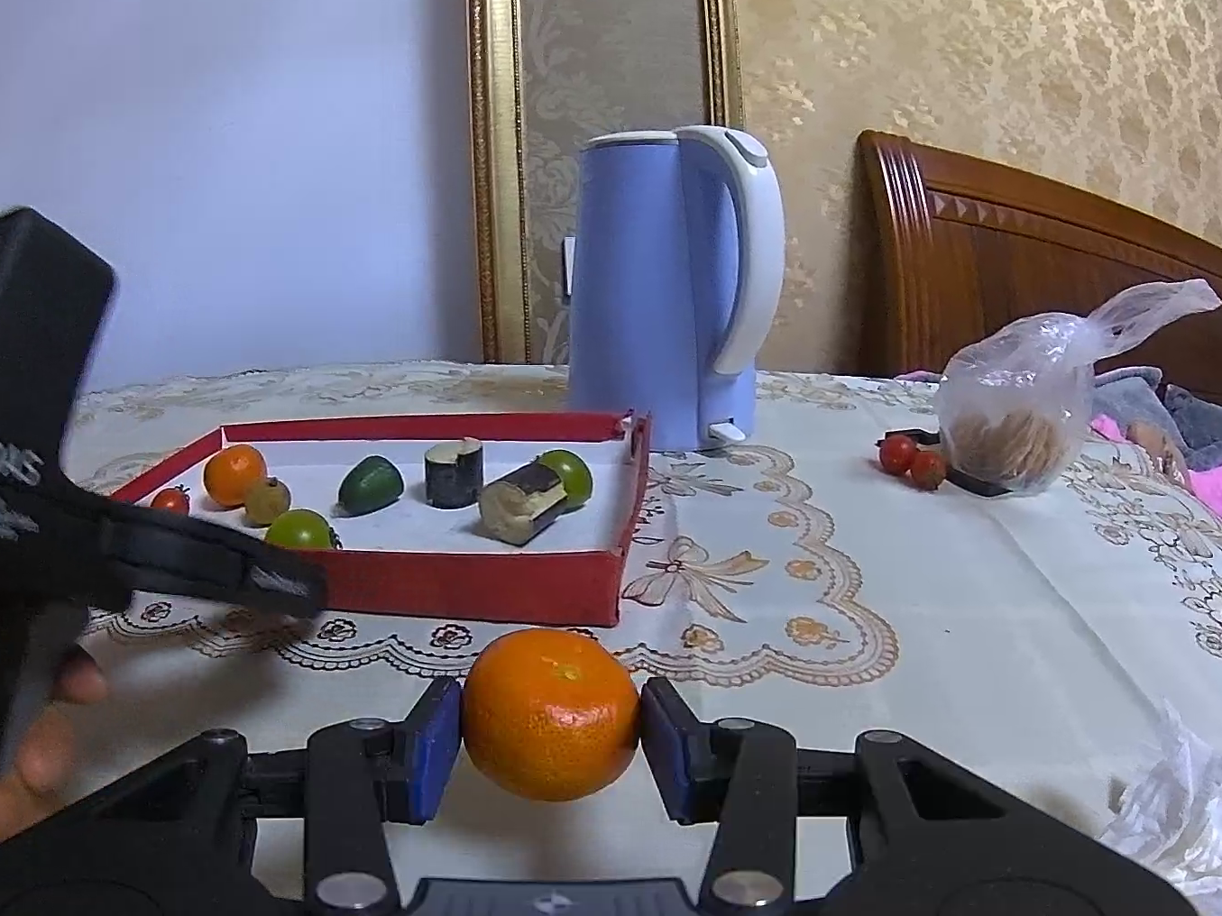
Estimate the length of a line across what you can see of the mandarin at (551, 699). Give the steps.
Actual size ≈ 3.6 cm
Opposite edges: (546, 801), (555, 629)
Size in pixels = √((555 − 546)² + (801 − 629)²) = 172 px
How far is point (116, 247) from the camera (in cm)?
95.8
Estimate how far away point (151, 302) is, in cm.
100.7
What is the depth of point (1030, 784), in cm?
17.4
